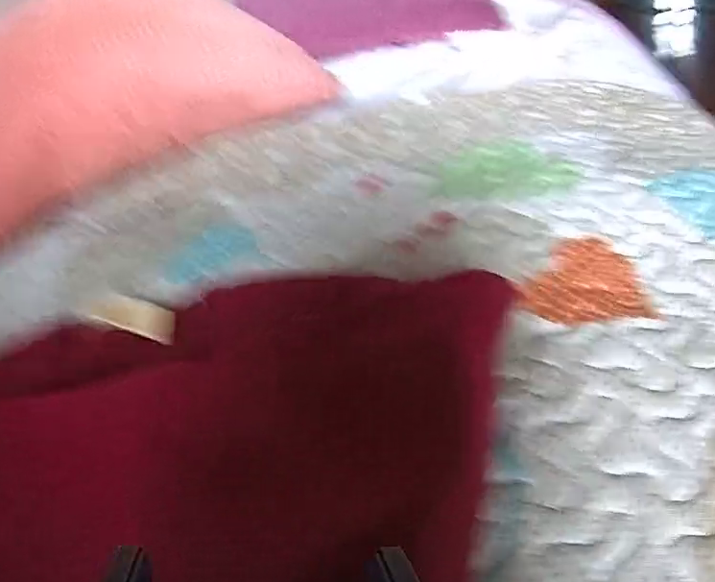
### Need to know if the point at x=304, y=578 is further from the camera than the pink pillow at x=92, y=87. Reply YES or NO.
NO.

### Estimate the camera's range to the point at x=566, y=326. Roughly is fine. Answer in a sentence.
It's roughly 9in from the lens.

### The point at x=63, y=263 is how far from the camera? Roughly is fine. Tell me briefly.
About 15in.

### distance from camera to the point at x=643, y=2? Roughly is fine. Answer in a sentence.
It's about 93in away.

